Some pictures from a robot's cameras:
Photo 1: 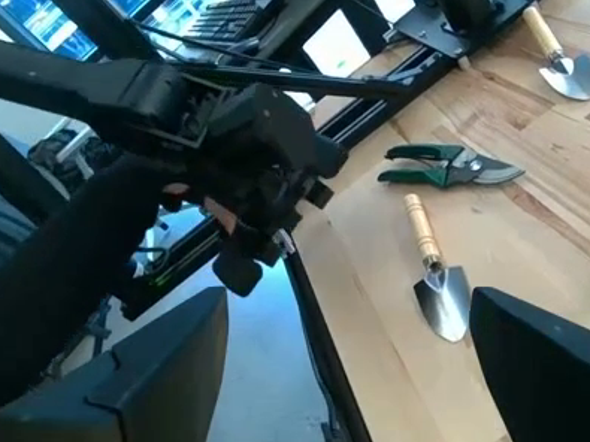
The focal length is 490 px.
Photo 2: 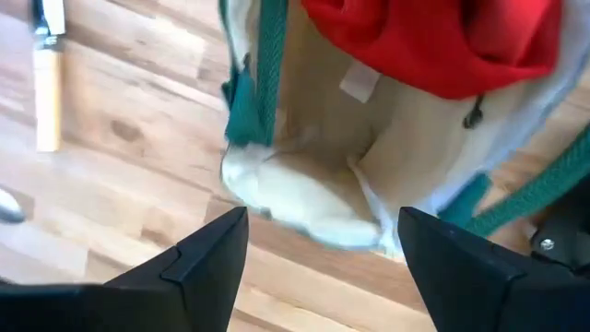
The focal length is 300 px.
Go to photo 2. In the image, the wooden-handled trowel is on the left.
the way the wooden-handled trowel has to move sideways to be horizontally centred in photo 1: left.
